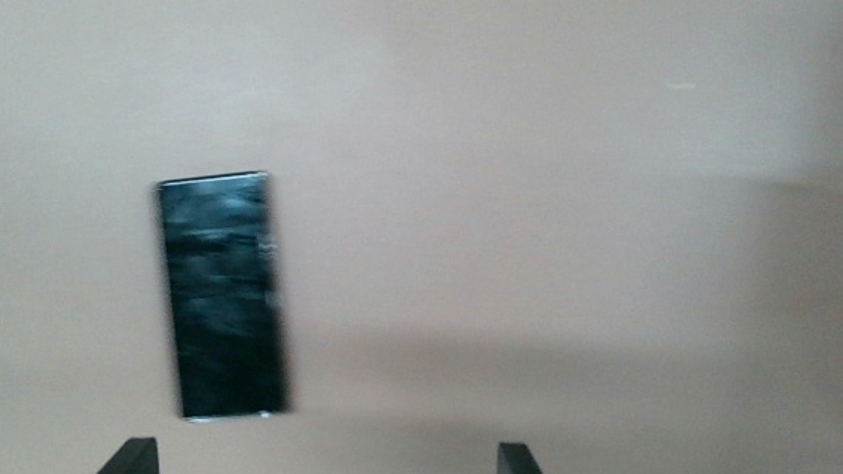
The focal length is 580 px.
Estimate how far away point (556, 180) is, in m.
0.377
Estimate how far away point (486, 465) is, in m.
0.388
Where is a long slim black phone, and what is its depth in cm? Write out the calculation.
Location: (220, 245)
Opposite edges: (212, 175), (233, 415)
Span in pixels = √((233 - 212)² + (415 - 175)²) = 241 px
Physical span ≈ 16.0 cm
Depth = focal length × physical span / span in pixels = 580 × 16.0 / 241 = 38.5 cm
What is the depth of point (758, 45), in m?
0.371
